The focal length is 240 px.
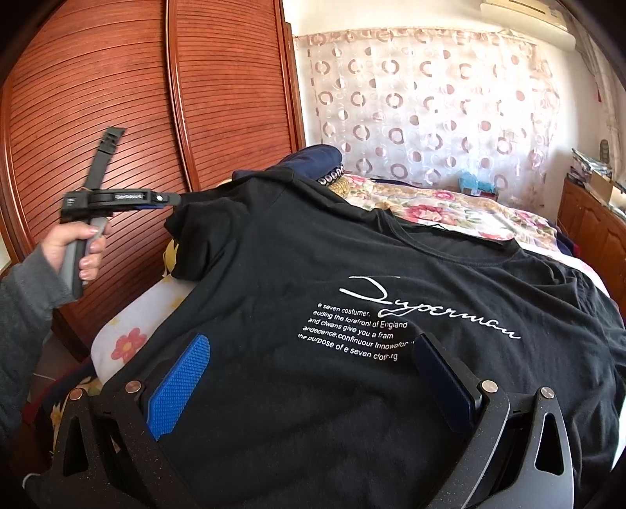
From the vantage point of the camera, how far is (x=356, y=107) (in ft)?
5.73

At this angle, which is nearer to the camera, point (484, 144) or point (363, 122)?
point (484, 144)

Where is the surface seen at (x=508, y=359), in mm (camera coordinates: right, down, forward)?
(173, 79, 149)

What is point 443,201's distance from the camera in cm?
110.4

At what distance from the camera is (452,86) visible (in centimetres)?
122.6

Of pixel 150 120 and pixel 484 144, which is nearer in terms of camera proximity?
pixel 150 120

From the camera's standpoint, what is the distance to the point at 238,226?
30.9 cm

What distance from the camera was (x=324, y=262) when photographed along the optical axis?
0.29 meters

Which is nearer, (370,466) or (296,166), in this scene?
(370,466)

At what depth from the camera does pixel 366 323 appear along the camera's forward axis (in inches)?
8.31

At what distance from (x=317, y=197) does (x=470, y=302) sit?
0.886ft

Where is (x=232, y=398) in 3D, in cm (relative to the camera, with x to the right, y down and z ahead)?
(-6.1, 10.1, 16.4)

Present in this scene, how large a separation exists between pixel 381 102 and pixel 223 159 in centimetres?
148.2

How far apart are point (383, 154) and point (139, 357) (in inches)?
84.49

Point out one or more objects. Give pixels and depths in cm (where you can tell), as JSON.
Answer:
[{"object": "wardrobe", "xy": [117, 97]}, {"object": "shirt", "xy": [352, 274], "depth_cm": 26.9}]

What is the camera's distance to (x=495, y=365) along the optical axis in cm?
14.8

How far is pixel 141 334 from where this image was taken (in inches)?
9.31

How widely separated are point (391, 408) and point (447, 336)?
0.09 m
